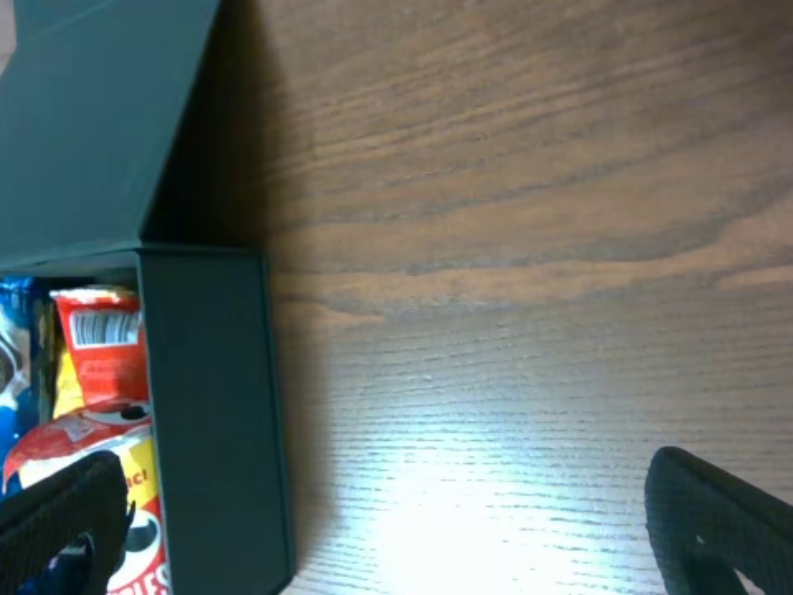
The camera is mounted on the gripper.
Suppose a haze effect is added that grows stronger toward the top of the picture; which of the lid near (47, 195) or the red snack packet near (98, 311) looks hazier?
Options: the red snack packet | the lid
the lid
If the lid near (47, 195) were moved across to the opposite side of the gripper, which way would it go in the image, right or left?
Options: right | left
right
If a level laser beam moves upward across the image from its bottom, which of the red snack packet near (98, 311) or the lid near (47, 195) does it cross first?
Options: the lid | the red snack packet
the red snack packet
